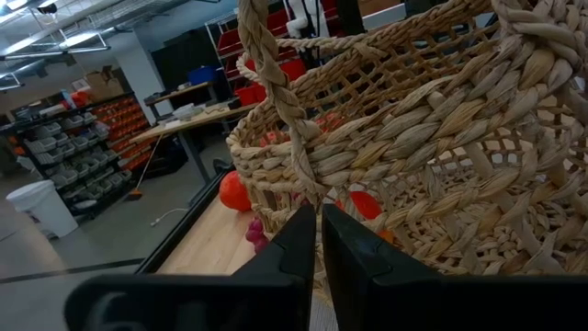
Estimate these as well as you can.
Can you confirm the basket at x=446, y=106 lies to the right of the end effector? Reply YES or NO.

YES

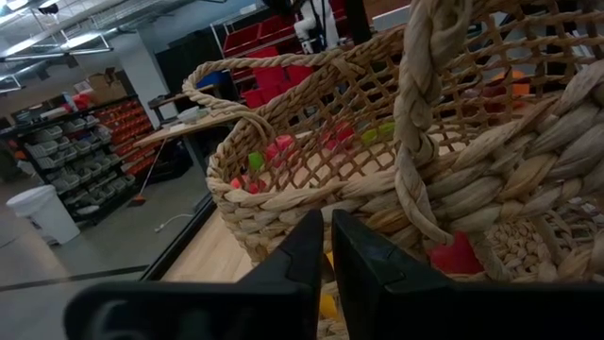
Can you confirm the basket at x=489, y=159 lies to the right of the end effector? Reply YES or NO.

YES

